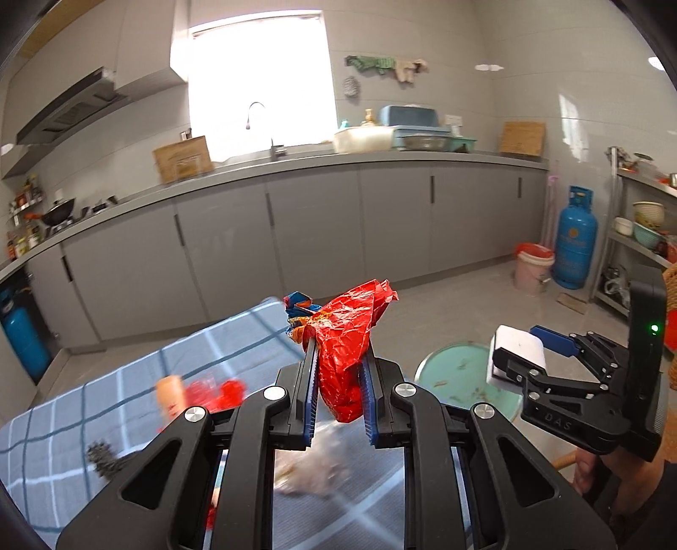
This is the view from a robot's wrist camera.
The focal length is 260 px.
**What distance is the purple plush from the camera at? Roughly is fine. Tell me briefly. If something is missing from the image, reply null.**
null

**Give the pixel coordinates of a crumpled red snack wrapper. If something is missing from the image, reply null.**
(347, 339)

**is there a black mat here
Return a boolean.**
False

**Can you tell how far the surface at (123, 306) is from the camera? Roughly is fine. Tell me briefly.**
About 105 centimeters from the camera.

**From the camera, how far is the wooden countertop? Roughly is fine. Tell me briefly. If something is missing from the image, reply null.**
null

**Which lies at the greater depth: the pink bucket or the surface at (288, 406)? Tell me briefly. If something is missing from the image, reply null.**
Farther: the pink bucket

